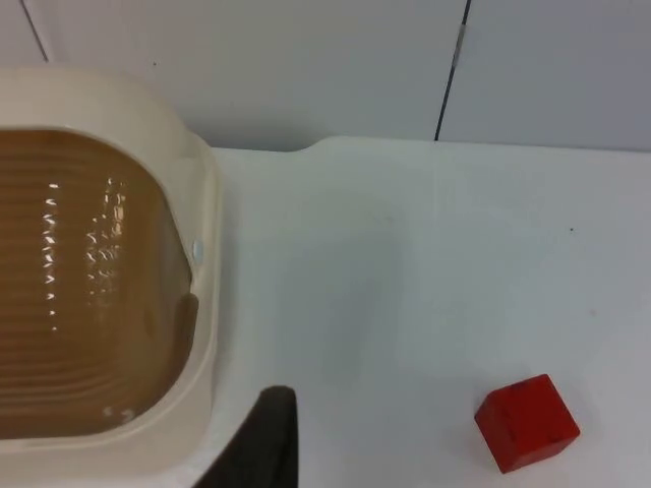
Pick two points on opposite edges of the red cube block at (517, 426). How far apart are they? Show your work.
Physical size ≈ 6.8 cm
Edges: (485, 442), (564, 403)
Apparent size = √((564 - 485)² + (442 - 403)²) = 88 px
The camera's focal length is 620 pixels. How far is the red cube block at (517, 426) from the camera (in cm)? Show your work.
Depth = focal length · physical size / apparent size = 620 · 6.8 / 88 = 47.9 cm
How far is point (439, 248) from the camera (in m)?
0.604
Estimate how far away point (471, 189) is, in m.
0.649
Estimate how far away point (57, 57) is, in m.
0.621
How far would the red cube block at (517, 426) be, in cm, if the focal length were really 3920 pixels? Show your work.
Depth = focal length · physical size / apparent size = 3920 · 6.8 / 88 = 302.9 cm
